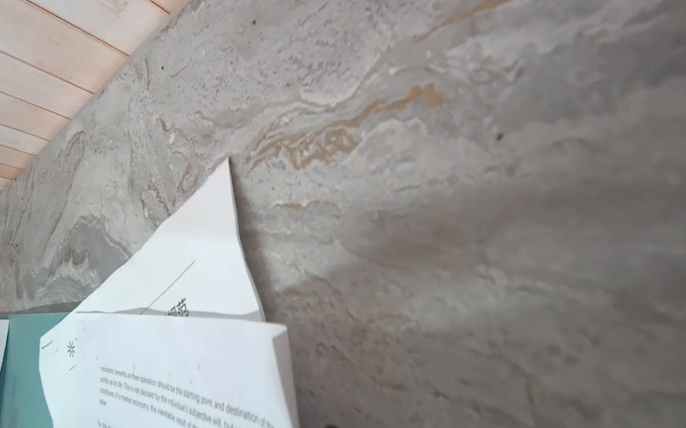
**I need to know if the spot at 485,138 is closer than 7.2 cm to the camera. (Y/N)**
N

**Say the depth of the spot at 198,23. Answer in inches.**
7.5 in

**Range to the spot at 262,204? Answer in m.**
0.143 m

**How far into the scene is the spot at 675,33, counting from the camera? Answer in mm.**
87 mm

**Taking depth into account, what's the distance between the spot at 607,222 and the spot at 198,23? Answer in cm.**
18.8 cm

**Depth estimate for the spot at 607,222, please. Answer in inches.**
3.4 in

